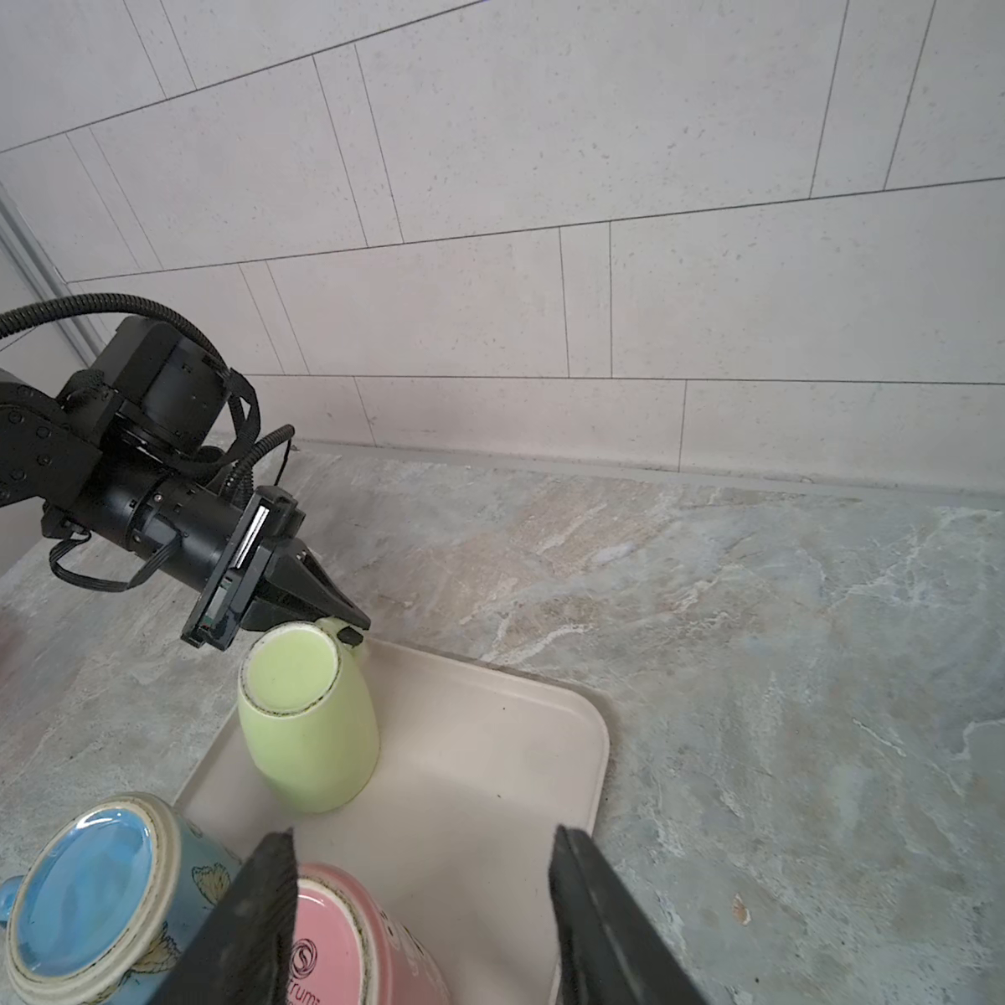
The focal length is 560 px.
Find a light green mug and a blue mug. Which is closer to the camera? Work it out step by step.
Light green mug: pixel (308, 720), depth ≈ 33.2 cm
Blue mug: pixel (101, 915), depth ≈ 25.2 cm
Comparison: 25.2 < 33.2
Answer: blue mug
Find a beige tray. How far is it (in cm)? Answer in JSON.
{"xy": [492, 765], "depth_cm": 37.2}
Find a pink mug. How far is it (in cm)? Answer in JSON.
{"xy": [358, 961], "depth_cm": 21.6}
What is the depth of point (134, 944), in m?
0.242
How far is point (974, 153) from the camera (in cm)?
32.1
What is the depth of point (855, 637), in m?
0.370
